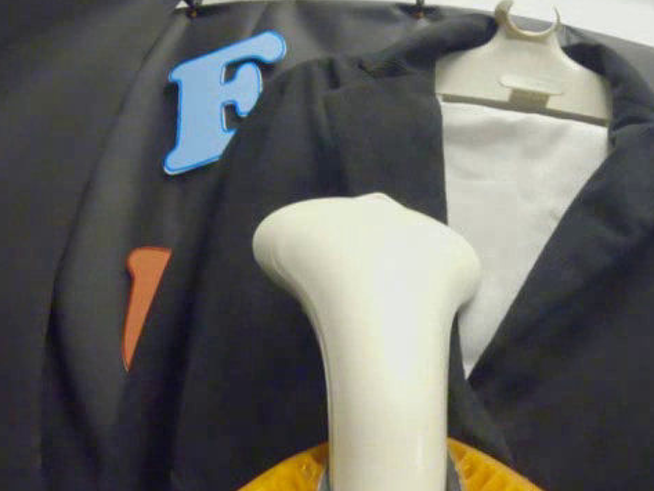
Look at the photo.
> The jacket located at <647, 316> is how far from the camera in cm? Number only.
19.6
> how far apart the point at <582, 197> and the point at <445, 49>
[cm] Number only.
18.2
> How much is the distance from the point at <13, 338> to the point at <642, 401> in cm? Number only.
85.8
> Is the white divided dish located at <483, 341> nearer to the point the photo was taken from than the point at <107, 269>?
Not visible
